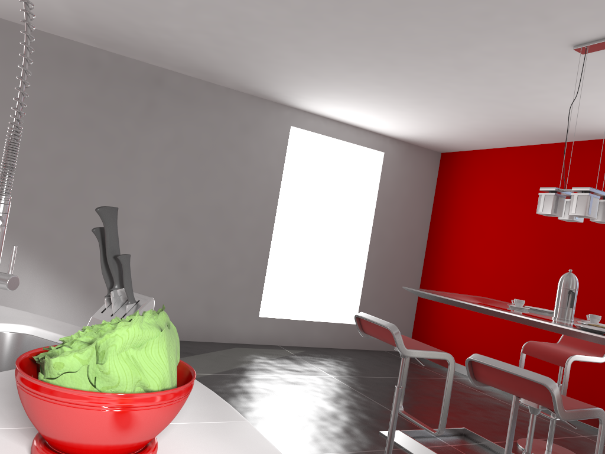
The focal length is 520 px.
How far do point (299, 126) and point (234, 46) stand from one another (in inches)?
69.6

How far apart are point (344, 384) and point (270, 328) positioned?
1.35 metres

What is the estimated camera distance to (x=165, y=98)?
504cm

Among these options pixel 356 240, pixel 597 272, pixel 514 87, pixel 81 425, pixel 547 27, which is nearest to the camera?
pixel 81 425

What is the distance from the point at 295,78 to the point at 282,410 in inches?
110

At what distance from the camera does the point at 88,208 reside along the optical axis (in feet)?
15.6

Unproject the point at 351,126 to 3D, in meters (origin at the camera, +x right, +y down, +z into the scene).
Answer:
(0.57, -1.16, 6.09)

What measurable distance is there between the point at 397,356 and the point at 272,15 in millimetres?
4353

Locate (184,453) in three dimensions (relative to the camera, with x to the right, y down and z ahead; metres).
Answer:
(-0.17, 0.32, 0.74)

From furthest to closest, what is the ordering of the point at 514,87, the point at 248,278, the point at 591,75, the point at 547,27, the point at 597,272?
the point at 248,278 > the point at 597,272 > the point at 514,87 > the point at 591,75 > the point at 547,27

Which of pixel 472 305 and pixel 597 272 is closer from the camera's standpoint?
pixel 472 305

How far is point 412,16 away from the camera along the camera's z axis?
3.07m

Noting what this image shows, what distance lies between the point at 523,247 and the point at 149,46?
4154 millimetres

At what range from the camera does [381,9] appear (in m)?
3.06

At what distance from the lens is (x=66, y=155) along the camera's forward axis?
4.65 meters

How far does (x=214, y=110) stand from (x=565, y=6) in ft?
11.2

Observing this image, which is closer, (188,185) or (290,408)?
(290,408)

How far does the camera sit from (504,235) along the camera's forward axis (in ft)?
18.8

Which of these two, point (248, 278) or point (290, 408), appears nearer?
point (290, 408)

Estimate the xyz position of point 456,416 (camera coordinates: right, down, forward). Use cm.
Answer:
(124, 153, 422)

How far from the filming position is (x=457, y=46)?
339 centimetres

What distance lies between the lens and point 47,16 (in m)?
4.12

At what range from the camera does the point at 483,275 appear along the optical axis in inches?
232
